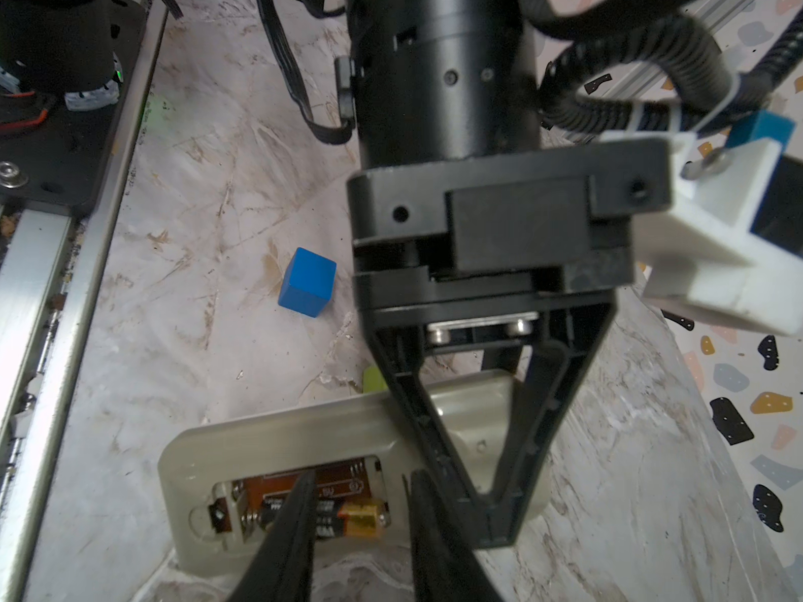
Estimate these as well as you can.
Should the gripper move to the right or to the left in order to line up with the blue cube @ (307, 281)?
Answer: left
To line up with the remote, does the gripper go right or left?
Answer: left
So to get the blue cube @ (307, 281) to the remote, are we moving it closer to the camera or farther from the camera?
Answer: closer
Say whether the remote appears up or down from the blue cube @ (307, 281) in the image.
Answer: down
